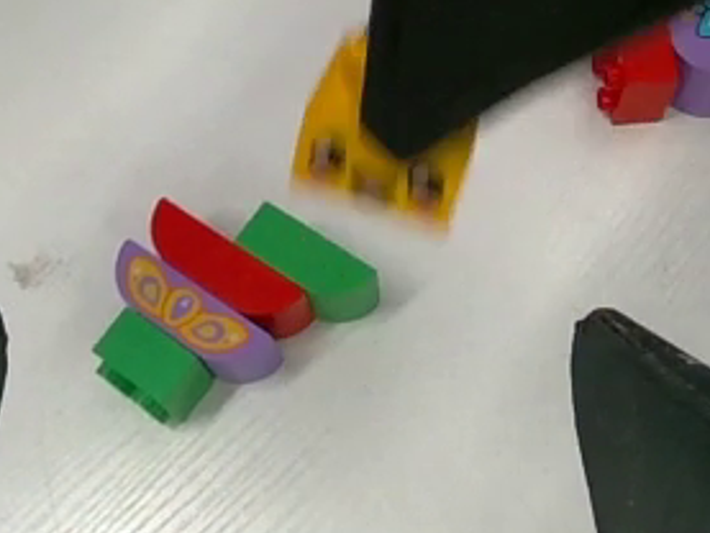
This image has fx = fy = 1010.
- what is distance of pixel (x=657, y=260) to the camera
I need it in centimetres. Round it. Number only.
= 36
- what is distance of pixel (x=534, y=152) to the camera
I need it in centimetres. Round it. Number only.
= 38
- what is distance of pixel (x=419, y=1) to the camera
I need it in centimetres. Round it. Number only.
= 15
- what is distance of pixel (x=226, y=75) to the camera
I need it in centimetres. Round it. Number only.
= 40
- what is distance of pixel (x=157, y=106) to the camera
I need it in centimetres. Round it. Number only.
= 40
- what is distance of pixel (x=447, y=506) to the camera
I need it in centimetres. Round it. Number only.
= 34
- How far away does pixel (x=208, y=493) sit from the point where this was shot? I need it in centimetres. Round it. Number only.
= 34
